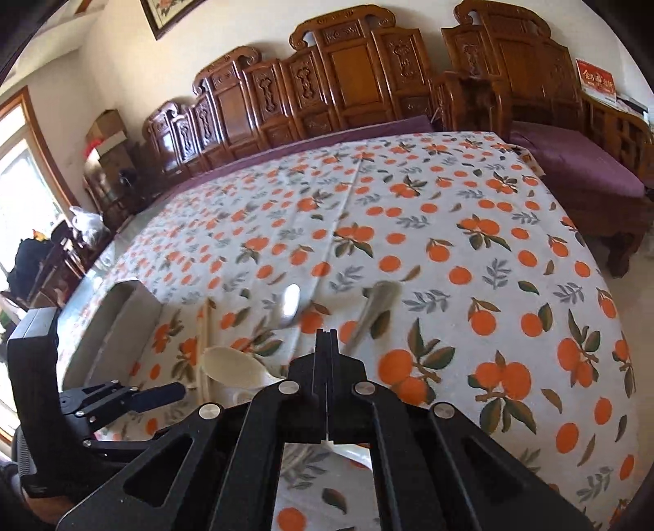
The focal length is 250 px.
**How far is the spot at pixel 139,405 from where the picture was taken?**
roughly 14.3cm

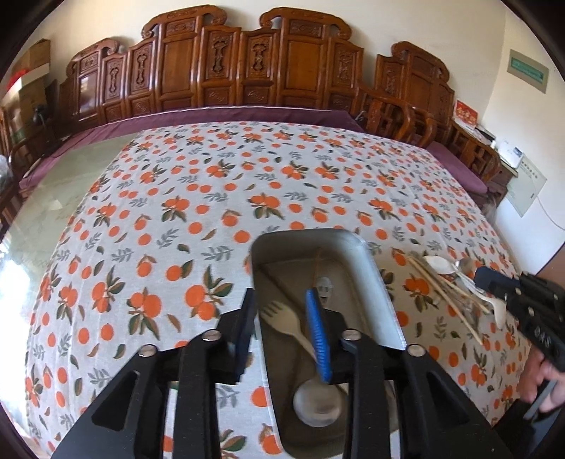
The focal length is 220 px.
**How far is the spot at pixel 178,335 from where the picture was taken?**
roughly 18.7cm

